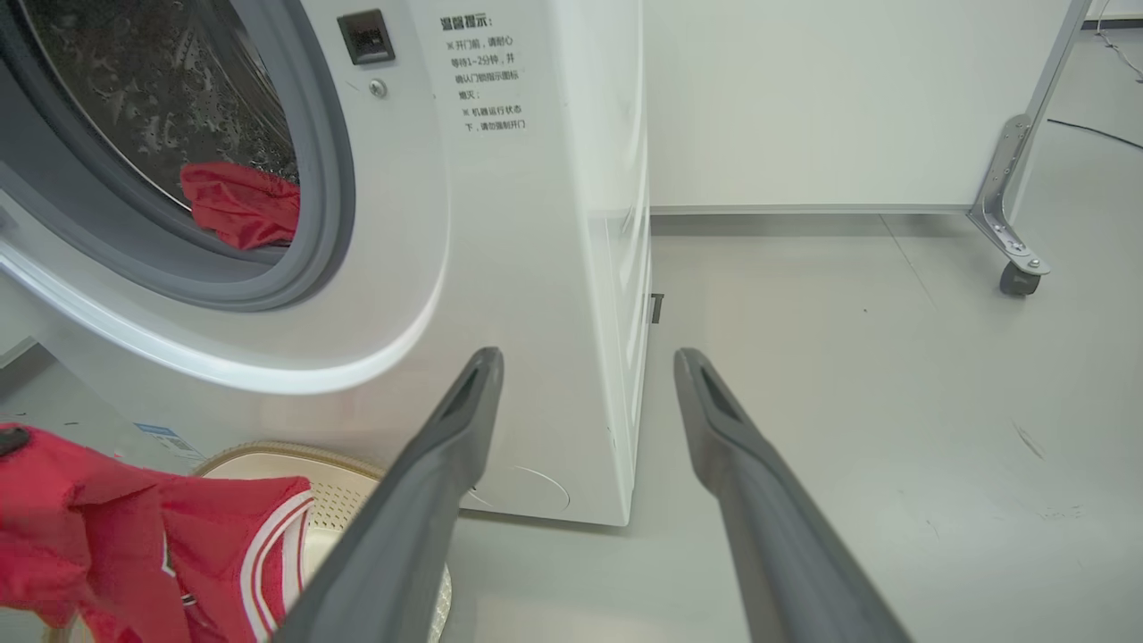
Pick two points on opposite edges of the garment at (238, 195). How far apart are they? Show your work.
Physical size ≈ 6.8 cm
Opposite edges: (227, 243), (246, 167)
Size in the image = √((246 - 227)² + (243 - 167)²) = 78 px
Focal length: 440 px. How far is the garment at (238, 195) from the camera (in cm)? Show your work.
Distance = focal length × physical size / size in the image = 440 × 6.8 / 78 = 38.4 cm
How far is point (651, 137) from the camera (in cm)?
76.4
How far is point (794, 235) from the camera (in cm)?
88.0
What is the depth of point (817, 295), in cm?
72.9
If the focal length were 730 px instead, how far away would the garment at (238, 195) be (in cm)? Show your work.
Distance = focal length × physical size / size in the image = 730 × 6.8 / 78 = 63.6 cm
